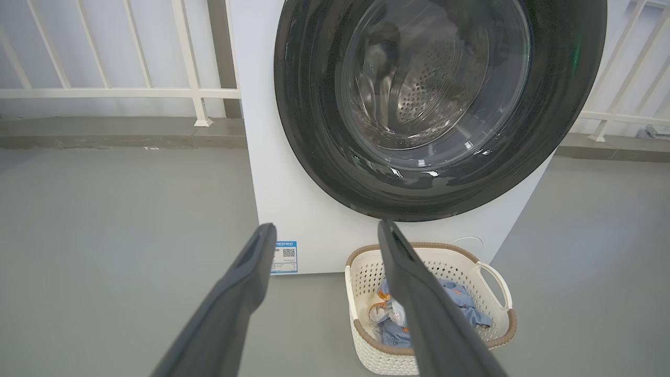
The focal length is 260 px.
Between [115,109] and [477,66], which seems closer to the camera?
[477,66]

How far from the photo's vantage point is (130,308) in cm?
53.0

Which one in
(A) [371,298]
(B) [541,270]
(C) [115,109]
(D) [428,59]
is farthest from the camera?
(C) [115,109]

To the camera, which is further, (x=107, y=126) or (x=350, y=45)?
(x=107, y=126)

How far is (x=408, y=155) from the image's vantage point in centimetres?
49.1

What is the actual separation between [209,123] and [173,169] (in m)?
0.282

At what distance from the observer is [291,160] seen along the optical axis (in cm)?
43.7

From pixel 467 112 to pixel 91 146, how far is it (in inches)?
56.02

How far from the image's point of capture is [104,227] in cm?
71.9

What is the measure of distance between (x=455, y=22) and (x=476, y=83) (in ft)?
0.354

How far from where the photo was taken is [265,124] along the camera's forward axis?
15.71 inches

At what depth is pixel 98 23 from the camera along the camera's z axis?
3.113 ft

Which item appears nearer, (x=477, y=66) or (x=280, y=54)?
(x=280, y=54)

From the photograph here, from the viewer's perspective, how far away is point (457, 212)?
48.8 centimetres

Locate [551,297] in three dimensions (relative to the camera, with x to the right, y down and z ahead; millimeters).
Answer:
(537, 276, 611)

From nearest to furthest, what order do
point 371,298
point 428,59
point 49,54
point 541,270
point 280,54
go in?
point 280,54, point 428,59, point 371,298, point 541,270, point 49,54

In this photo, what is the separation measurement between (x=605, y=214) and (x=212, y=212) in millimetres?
1392

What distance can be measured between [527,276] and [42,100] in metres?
1.987

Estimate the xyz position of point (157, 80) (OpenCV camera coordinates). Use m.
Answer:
(-0.752, -0.450, 1.098)

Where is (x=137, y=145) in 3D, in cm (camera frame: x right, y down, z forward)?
(-83.6, -17.0, 110.2)

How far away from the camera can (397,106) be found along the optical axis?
44.8 centimetres

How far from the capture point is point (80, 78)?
105.0 centimetres

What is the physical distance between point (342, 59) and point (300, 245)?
0.370m
